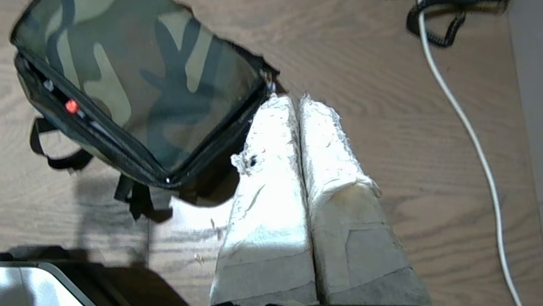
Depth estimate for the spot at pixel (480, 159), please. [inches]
26.2
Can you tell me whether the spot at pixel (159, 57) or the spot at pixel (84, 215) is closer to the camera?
spot at pixel (159, 57)
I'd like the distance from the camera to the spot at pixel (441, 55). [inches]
27.4
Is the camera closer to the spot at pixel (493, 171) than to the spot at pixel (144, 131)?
no
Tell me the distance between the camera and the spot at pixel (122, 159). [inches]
20.1
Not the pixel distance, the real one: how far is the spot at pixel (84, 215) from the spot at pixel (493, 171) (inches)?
26.1
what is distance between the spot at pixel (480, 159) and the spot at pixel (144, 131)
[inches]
20.6
